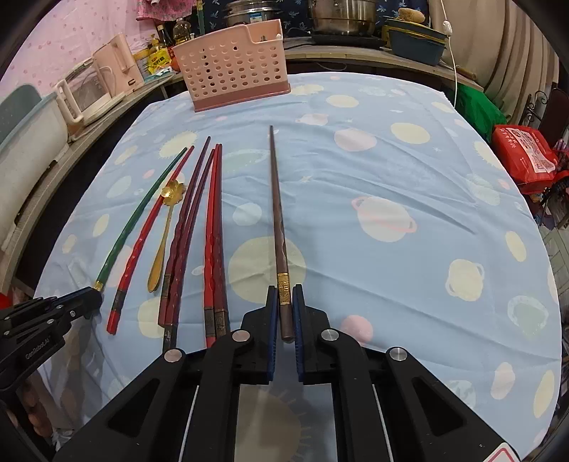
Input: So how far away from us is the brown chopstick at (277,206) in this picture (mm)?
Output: 170 millimetres
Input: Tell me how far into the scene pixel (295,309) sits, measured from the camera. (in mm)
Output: 102 millimetres
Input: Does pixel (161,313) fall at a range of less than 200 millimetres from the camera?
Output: yes
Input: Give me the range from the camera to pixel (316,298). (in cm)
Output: 13.1 centimetres
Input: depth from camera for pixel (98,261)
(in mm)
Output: 173 millimetres
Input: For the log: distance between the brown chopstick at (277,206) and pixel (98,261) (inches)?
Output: 8.0 inches
